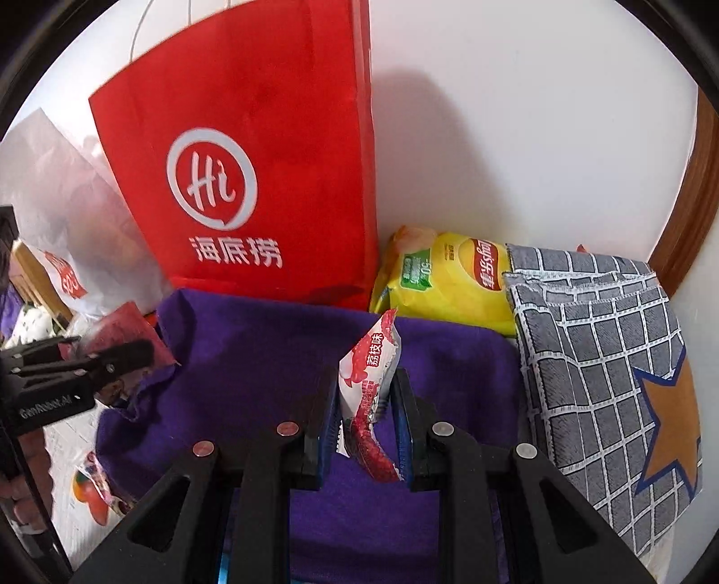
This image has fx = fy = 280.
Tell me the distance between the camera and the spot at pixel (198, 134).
Looks like 12.9 centimeters.
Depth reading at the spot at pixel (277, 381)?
22.3 centimeters, roughly.
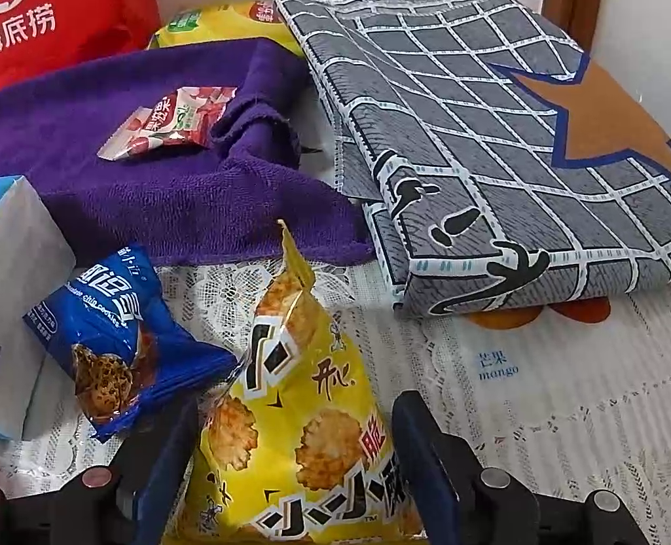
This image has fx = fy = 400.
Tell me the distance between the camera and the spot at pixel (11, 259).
Looks like 10.5 centimeters.
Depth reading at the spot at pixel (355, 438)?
8.8 centimeters, roughly.
